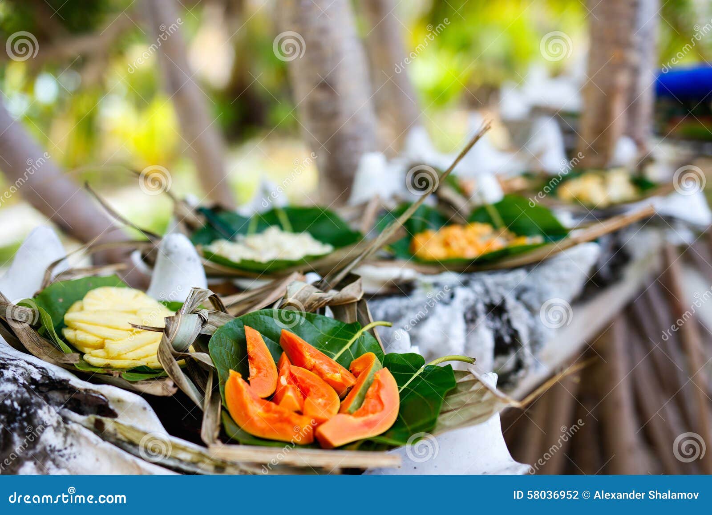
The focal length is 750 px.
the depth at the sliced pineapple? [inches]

36.9 in.

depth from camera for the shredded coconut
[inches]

51.4 in.

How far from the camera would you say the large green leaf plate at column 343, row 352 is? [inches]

36.7 in.

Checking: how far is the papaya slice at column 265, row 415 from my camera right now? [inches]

31.6 in.

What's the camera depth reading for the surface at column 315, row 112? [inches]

69.8 in.

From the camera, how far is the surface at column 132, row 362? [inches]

35.5 in.

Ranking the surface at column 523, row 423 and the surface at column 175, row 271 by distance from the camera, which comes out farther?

The surface at column 523, row 423.

